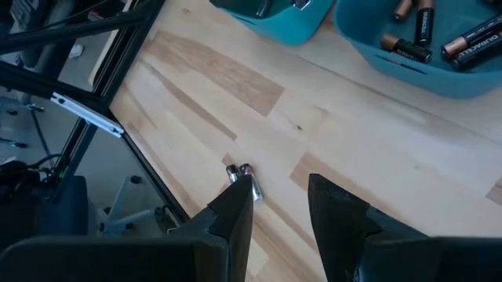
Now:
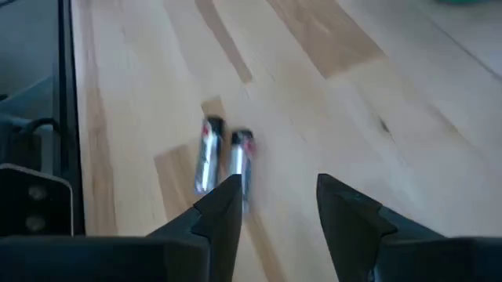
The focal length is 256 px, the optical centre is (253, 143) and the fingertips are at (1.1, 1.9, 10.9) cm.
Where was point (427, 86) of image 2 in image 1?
[308, 95]
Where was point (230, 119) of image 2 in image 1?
[237, 163]
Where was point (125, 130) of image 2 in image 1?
[197, 192]
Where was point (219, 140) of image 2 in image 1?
[237, 175]
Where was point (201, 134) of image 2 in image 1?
[228, 176]
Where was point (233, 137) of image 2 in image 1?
[241, 170]
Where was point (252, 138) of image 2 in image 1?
[249, 166]
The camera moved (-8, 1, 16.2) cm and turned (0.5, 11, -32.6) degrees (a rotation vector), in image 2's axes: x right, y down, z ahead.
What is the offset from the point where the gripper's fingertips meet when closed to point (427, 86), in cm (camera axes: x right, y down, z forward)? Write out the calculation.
Match in image 1: (308, 95)
Lens distortion: small
With the camera's turn undone = (308, 95) rotated by (-0.5, -11, 32.6) degrees = (276, 121)
Disparity in x = 276 - 427 = -151 px
Pixels from centre = 276 - 253 = 23 px
Depth = (focal length · move right - pixels from centre · move ahead) / disparity = (256 · (-8) - 23 · 16.2) / (-151) = (-2048 - 372.6) / (-151) = -2420.6 / (-151) = 16.0 cm
Right of the camera = (x - centre x) · depth / focal length = (427 - 253) · 16.0 / 256 = 10.9 cm
Down from the camera = (y - centre y) · depth / focal length = (86 - 143) · 16.0 / 256 = -3.6 cm
Offset = (right, down, depth) - fingertips = (10.9, -3.6, 16.0) - (1.1, 1.9, 10.9) = (9.8, -5.5, 5.1) cm
Between the fingers? no
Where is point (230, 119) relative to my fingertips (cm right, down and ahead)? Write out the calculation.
Match in image 1: (237, 163)
Lens distortion: small
With the camera's turn undone = (237, 163) rotated by (-0.5, -11, 32.6) degrees = (180, 140)
Disparity in x = 180 - 230 = -50 px
Pixels from centre = 180 - 253 = -73 px
Depth = (focal length · move right - pixels from centre · move ahead) / disparity = (256 · (-8) - (-73) · 16.2) / (-50) = (-2048 - (-1182.6)) / (-50) = -865.4 / (-50) = 17.3 cm
Right of the camera = (x - centre x) · depth / focal length = (230 - 253) · 17.3 / 256 = -1.6 cm
Down from the camera = (y - centre y) · depth / focal length = (119 - 143) · 17.3 / 256 = -1.6 cm
Offset = (right, down, depth) - fingertips = (-1.6, -1.6, 17.3) - (1.1, 1.9, 10.9) = (-2.7, -3.5, 6.4) cm
Between the fingers? no
